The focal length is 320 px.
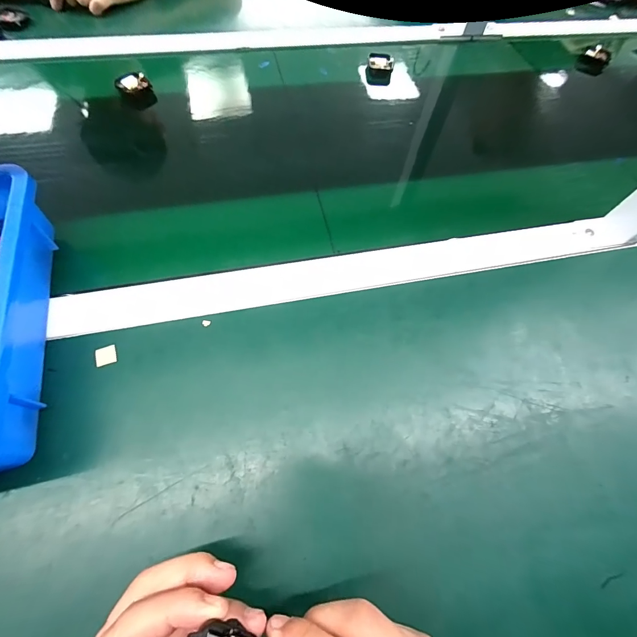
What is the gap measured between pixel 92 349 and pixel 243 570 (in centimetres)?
20.8

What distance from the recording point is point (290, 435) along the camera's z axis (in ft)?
0.822

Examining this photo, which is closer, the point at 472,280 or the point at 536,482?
the point at 536,482

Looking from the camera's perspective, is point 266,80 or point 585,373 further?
point 266,80

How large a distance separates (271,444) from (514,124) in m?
0.898

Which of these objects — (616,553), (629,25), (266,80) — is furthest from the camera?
(629,25)

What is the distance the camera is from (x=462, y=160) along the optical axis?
0.814 meters

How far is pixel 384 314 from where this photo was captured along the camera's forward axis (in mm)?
304

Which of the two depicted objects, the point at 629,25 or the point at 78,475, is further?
the point at 629,25

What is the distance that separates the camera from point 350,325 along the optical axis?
295mm

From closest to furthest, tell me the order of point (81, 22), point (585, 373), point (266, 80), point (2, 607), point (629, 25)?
point (2, 607) → point (585, 373) → point (266, 80) → point (81, 22) → point (629, 25)

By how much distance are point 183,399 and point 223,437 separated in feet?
0.150

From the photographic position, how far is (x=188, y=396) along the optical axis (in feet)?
0.856

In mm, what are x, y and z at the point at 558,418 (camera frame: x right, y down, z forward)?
(201, 84, 269)

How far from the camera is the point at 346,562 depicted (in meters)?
0.219

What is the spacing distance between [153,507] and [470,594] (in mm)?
227

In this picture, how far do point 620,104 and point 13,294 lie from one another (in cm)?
136.3

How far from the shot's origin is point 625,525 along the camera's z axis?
0.789 ft

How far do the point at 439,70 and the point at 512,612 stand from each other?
0.749 m

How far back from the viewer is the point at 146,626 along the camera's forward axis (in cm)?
14.9

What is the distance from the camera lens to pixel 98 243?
1.034 ft

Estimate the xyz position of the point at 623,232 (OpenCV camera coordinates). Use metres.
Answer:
(0.326, -0.092, 0.344)

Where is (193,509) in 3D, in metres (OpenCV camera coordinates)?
(-0.089, 0.136, 0.229)
